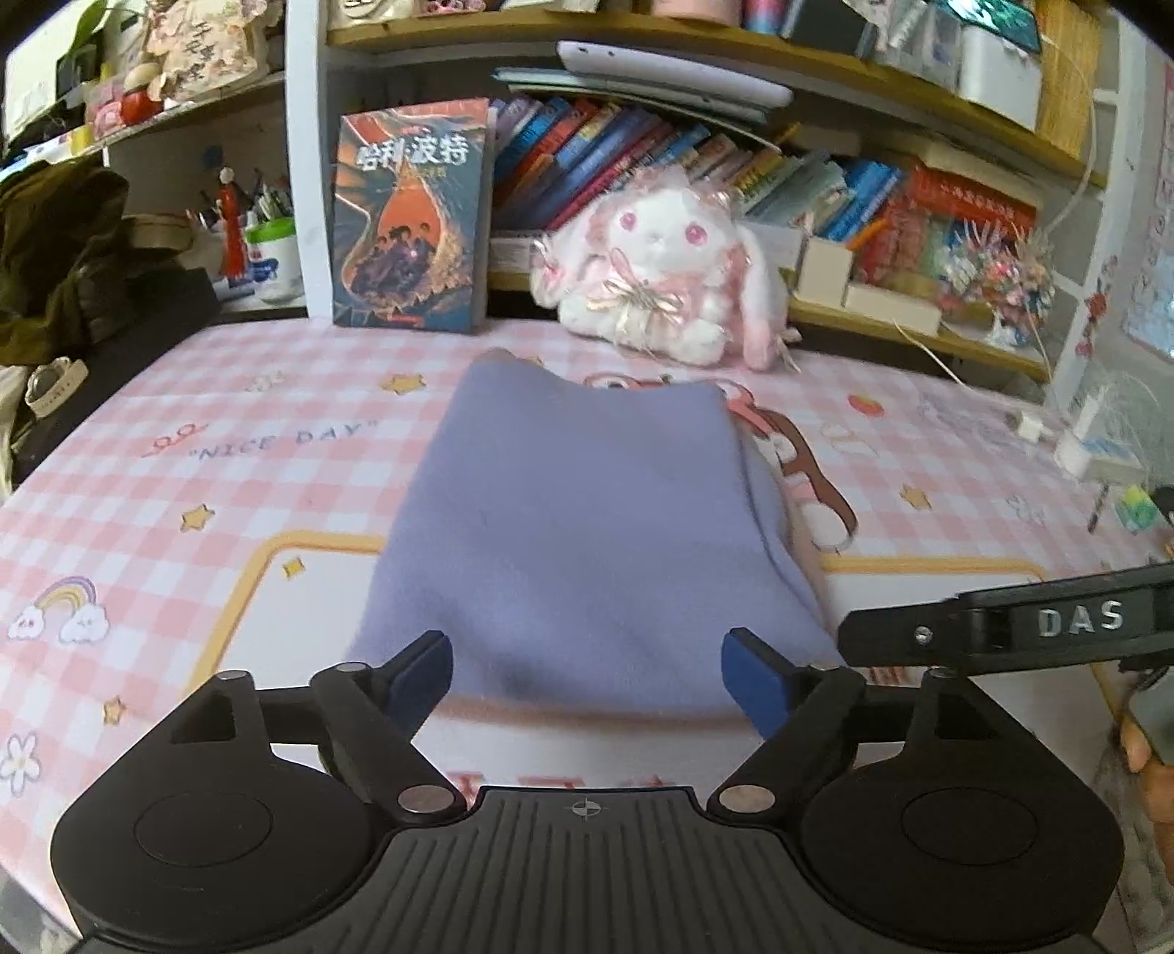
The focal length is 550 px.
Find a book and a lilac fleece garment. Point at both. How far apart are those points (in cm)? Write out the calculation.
Book: at (413, 183), depth ≈ 43.7 cm
Lilac fleece garment: at (585, 538), depth ≈ 22.1 cm
Difference across the image ≈ 36.0 cm
Depth difference = 43.7 − 22.1 = 21.6 cm
Total distance = √(difference across the image² + depth difference²) = √(36.0² + 21.6²) = 42.0 cm
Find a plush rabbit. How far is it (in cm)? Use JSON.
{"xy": [654, 266], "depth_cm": 43.8}
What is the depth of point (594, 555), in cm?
21.5
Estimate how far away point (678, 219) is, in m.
0.413
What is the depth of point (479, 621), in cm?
19.3
